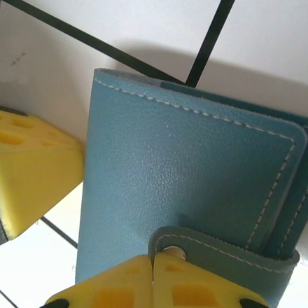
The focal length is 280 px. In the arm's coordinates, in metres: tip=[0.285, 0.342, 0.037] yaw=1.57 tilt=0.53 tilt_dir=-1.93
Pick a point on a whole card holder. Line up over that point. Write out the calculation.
Whole card holder: at (189, 165)
Going straight down, the gripper lands at: (181, 235)
Gap right in the image ≈ 0.008 m
Gap up in the image ≈ 0.036 m
Image right, in the arm's axes = (cos(yaw), sin(yaw)) = (cos(1.57), sin(1.57)) = (0.001, 1.000)
Image up, in the arm's axes = (-sin(yaw), cos(yaw)) = (-1.000, 0.001)
Move = gap right × image right + gap up × image up = 0.008 × (0.001, 1.000) + 0.036 × (-1.000, 0.001) = (-0.036, 0.008) m
Goal = tip + move = (0.285, 0.342) + (-0.036, 0.008) = (0.249, 0.350) m
Distance to move = √((-0.036)² + 0.008²) = 0.037 m
Lined up to begin with (within 0.02 m)? 0.037 ≥ 0.02, so no
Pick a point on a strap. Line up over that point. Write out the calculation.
Strap: at (230, 260)
Going straight down, the gripper lands at: (181, 235)
Gap right in the image ≈ 0.023 m
Gap up in the image ≈ 0.006 m (measured in the arm's xy plane; from this camera angle, the point appears below the landing spot)
Image right, in the arm's axes = (cos(yaw), sin(yaw)) = (cos(1.57), sin(1.57)) = (0.001, 1.000)
Image up, in the arm's axes = (-sin(yaw), cos(yaw)) = (-1.000, 0.001)
Move = gap right × image right + gap up × image up = 0.023 × (0.001, 1.000) + 0.006 × (-1.000, 0.001) = (-0.006, 0.023) m
Goal = tip + move = (0.285, 0.342) + (-0.006, 0.023) = (0.279, 0.365) m
Distance to move = √((-0.006)² + 0.023²) = 0.024 m
Lined up to begin with (within 0.02 m)? 0.024 ≥ 0.02, so no
